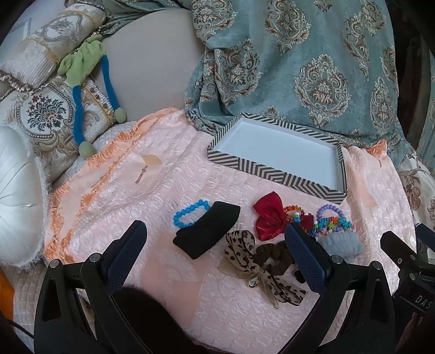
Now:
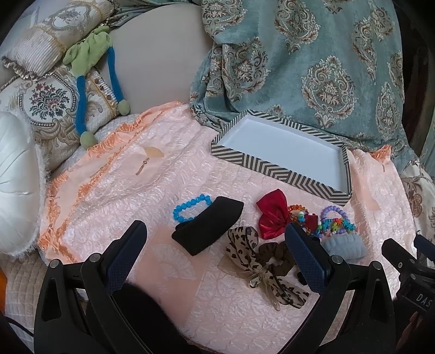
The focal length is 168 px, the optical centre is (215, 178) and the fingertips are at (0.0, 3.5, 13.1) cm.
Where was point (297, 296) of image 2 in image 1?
[294, 294]
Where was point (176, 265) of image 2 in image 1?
[179, 269]
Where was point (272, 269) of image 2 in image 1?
[269, 269]
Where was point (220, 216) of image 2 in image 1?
[218, 220]
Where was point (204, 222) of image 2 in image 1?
[203, 226]
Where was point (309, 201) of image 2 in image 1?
[305, 201]
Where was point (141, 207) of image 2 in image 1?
[143, 215]
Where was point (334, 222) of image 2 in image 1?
[330, 220]
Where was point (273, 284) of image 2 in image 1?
[271, 284]
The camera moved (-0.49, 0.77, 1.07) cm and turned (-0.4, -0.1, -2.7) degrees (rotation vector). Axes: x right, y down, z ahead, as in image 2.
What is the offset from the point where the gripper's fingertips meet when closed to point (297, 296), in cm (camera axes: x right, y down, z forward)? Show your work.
In image 1: (294, 294)
Lens distortion: too large to triangulate
Depth by eye ≈ 15.3 cm
Right of the camera ≈ 10.3 cm
Down from the camera ≈ 14.8 cm
From the fingertips = (right, down, depth) - fingertips = (10.3, 14.8, 15.3) - (0.0, 3.5, 13.1) = (10.3, 11.3, 2.2) cm
Would closing now pinch that exact spot? no
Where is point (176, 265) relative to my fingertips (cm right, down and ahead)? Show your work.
In image 1: (179, 269)
Lens distortion: too large to triangulate
Depth by eye ≈ 20.4 cm
Right of the camera ≈ -5.3 cm
Down from the camera ≈ 11.9 cm
From the fingertips = (right, down, depth) - fingertips = (-5.3, 11.9, 20.4) - (0.0, 3.5, 13.1) = (-5.3, 8.4, 7.3) cm
Would closing now pinch that exact spot? no
